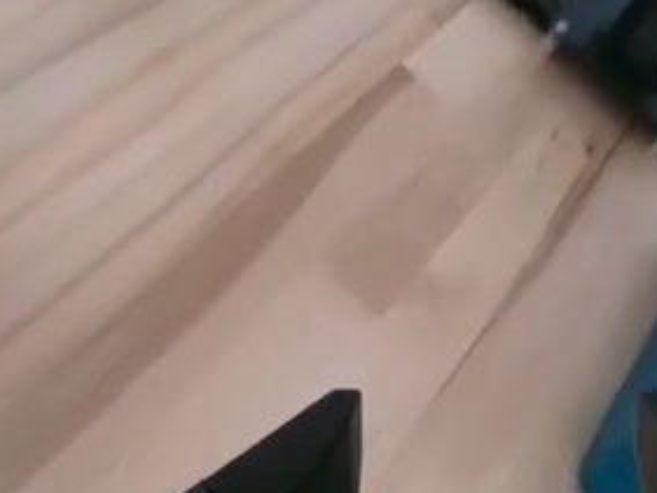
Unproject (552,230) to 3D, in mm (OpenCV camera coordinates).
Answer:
(139, -10, 454)

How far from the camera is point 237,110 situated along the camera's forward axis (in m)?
0.428

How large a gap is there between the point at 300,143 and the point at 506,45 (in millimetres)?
187

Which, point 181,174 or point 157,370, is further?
point 181,174

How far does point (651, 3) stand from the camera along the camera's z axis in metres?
0.484

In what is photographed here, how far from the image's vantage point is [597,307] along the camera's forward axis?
43.5 cm

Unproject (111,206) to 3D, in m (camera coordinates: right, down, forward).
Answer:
(-0.101, -0.018, 0.378)

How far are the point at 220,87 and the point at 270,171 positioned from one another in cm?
5.7

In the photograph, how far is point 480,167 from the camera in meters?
0.462

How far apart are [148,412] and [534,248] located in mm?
237

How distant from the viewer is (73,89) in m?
0.404

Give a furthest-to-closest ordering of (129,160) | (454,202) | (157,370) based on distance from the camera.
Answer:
(454,202) → (129,160) → (157,370)

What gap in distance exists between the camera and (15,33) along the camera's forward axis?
41.0 centimetres

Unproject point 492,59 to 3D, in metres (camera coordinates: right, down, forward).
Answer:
(0.112, -0.126, 0.512)

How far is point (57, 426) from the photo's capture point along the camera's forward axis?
1.057 feet

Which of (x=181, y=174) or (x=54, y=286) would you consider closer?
(x=54, y=286)

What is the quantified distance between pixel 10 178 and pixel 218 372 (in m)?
0.130

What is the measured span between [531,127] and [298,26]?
0.161 metres

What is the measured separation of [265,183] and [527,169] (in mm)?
171

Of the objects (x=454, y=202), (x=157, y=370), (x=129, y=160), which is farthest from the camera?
(x=454, y=202)

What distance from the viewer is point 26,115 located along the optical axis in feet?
1.275

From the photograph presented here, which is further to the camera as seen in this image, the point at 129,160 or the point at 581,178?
the point at 581,178

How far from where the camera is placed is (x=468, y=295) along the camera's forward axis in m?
0.413
